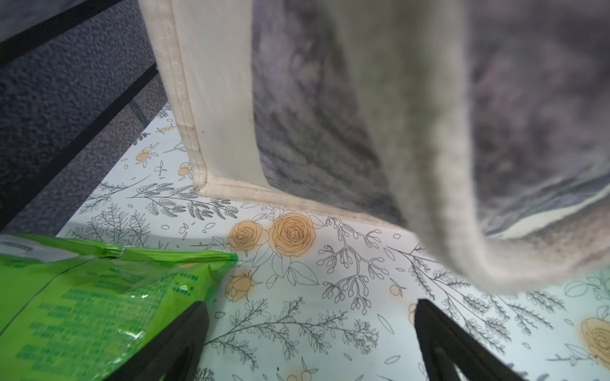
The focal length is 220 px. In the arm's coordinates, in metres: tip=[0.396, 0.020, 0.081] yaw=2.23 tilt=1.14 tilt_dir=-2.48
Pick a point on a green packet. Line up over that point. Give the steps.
Green packet: at (83, 297)
Spot straight below the gripper: (311, 330)
Gap right in the image ≈ -0.114 m
Gap up in the image ≈ 0.008 m
Image right, in the arm's axes = (cos(yaw), sin(yaw)) = (cos(2.23), sin(2.23)) = (-0.612, 0.790)
Image up, in the arm's axes = (-sin(yaw), cos(yaw)) = (-0.790, -0.612)
Move = gap right · image right + gap up · image up = -0.114 · (-0.612, 0.790) + 0.008 · (-0.790, -0.612) = (0.063, -0.095) m
New position = tip + move = (0.396, 0.020) + (0.063, -0.095) = (0.459, -0.075) m
Length of the move = √(0.063² + (-0.095)²) = 0.114 m
Already lined up (within 0.02 m)? 0.114 ≥ 0.02, so no
